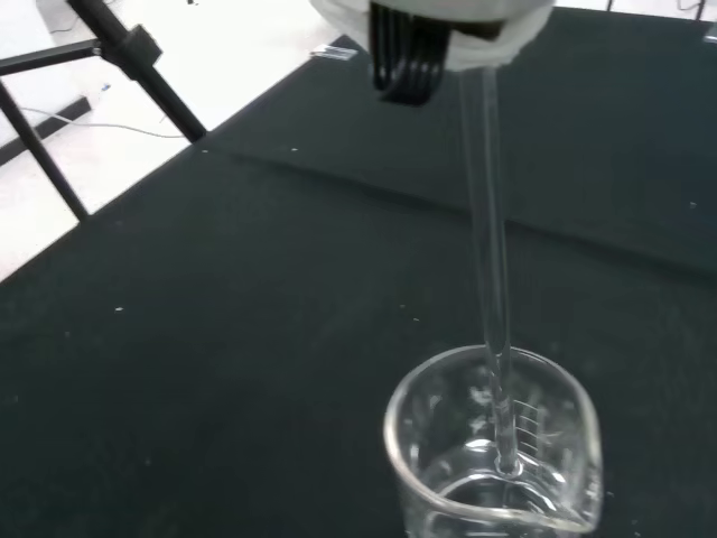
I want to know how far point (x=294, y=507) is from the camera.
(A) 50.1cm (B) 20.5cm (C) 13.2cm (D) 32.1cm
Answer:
(D)
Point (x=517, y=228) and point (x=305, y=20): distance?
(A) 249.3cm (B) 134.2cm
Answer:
(A)
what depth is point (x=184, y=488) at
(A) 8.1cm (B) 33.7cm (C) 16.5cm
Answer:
(B)
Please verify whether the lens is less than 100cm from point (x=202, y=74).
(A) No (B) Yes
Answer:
(A)
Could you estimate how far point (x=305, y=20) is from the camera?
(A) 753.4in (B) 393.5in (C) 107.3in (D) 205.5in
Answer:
(C)
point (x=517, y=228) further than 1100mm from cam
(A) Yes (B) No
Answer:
(B)
